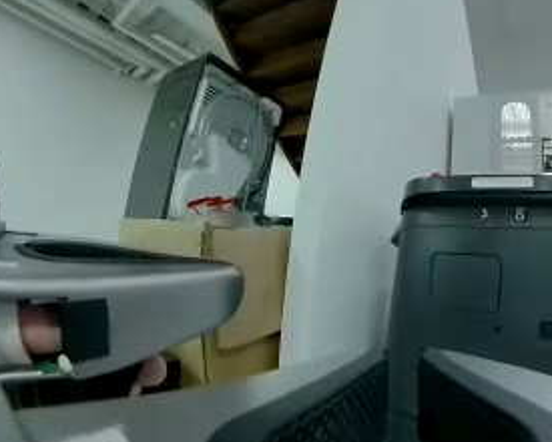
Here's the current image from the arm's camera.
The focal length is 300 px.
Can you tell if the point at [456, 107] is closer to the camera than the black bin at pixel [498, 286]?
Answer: No
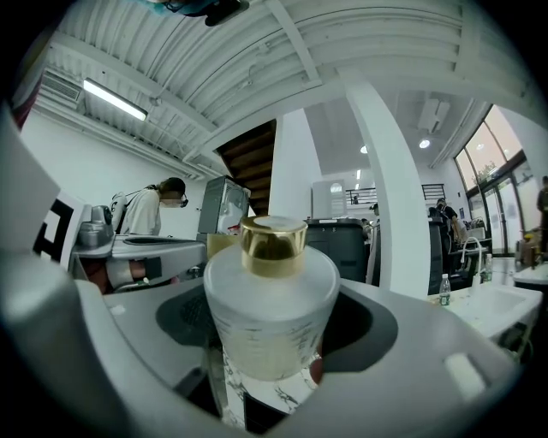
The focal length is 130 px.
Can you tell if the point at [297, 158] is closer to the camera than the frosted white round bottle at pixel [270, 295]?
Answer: No
